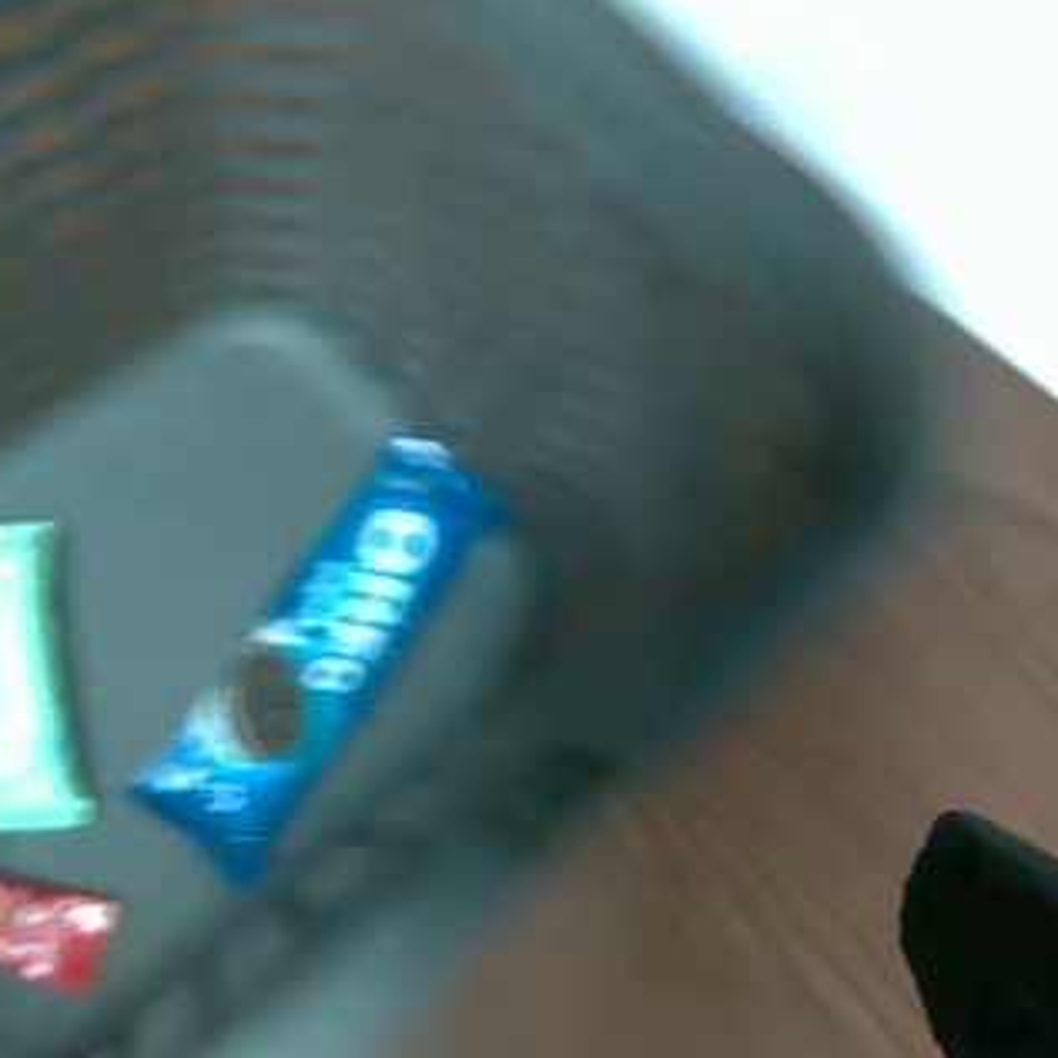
Which way, right or left, should the view swing so the shot moves off the red sachet at <8, 922> and onto the blue packet at <266, 731>?
a) left
b) right

b

Is a left pan the correct fix for the blue packet at <266, 731> being off-centre?
a) no
b) yes

b

If this photo were flipped upside down, would the blue packet at <266, 731> appear below the red sachet at <8, 922>?
a) yes
b) no

a

